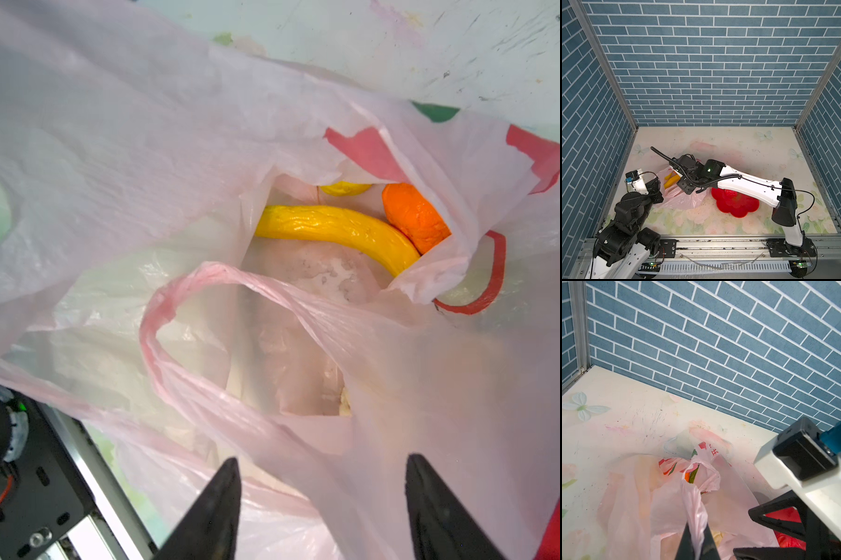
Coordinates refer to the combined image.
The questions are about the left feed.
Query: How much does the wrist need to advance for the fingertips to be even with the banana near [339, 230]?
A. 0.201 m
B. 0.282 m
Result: A
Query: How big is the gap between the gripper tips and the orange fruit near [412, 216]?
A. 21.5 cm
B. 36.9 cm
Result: A
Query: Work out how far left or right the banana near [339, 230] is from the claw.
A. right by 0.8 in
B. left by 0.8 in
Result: A
